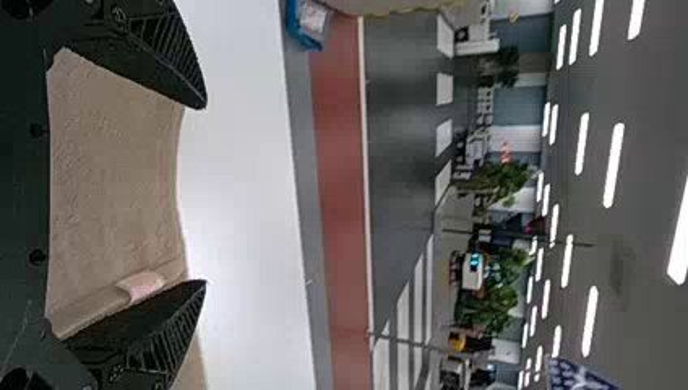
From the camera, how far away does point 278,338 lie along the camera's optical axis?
20.15 inches

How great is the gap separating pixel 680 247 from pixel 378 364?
309.6 cm

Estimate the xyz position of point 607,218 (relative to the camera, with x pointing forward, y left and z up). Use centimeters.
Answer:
(532.1, -402.9, -38.4)

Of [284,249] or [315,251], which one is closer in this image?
[284,249]

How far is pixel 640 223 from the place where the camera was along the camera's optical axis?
164.71 inches

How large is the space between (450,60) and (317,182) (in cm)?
617.7

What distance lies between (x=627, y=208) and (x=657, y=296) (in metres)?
1.397

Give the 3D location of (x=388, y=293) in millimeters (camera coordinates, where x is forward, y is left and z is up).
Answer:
(4170, -527, -1185)

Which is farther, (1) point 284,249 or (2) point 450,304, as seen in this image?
(2) point 450,304

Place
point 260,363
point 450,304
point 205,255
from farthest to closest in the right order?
1. point 450,304
2. point 260,363
3. point 205,255

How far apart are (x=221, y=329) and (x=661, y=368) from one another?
4.775 m

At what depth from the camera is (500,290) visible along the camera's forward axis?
9721mm

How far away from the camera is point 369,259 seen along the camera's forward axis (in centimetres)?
350.7

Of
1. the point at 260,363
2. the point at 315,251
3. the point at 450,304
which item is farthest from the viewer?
the point at 450,304

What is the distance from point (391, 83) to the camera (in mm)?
3875

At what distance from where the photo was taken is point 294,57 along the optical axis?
80.85 inches

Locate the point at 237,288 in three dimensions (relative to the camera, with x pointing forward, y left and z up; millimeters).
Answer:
(423, 129, -115)

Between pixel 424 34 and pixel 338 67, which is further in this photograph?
pixel 424 34

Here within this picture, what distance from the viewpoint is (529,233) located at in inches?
237.62

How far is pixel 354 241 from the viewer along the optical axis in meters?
3.239

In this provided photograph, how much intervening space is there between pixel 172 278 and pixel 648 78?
18.638ft

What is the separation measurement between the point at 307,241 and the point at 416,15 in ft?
12.254

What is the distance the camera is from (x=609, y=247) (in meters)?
5.179
